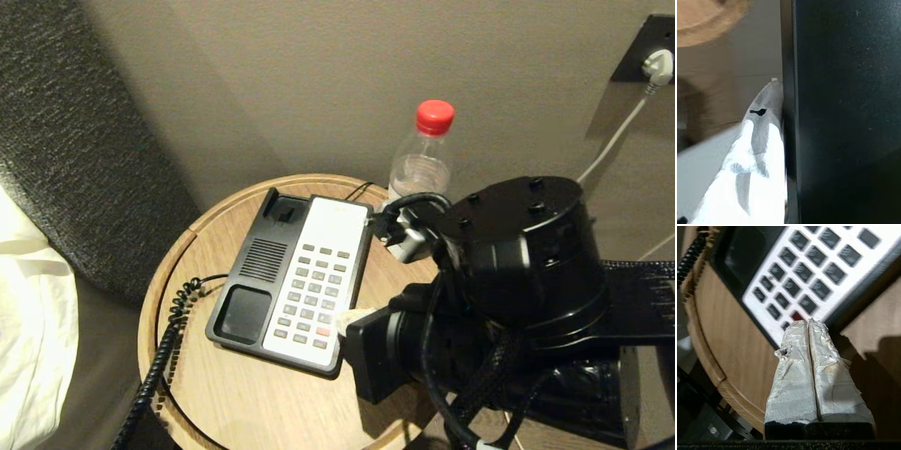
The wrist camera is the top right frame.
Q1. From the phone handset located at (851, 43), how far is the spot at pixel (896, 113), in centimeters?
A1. 2.3 centimeters

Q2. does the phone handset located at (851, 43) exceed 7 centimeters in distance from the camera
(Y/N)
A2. Y

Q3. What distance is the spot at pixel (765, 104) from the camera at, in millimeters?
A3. Close to 118 millimeters.

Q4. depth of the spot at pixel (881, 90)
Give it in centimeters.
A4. Roughly 10.5 centimeters from the viewpoint.

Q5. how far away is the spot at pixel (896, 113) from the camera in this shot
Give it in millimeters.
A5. About 107 millimeters.

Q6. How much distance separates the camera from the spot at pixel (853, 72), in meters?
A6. 0.103 meters.

